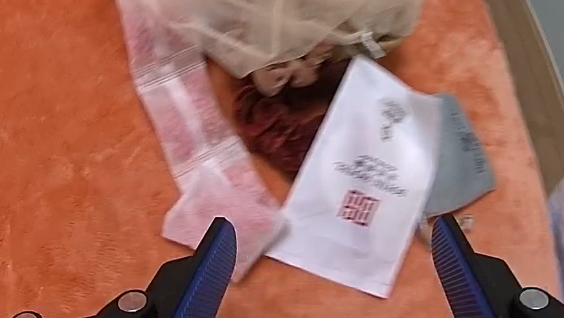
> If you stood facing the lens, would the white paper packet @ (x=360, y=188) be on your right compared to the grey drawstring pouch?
yes
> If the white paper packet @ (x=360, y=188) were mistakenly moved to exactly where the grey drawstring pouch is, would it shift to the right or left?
right
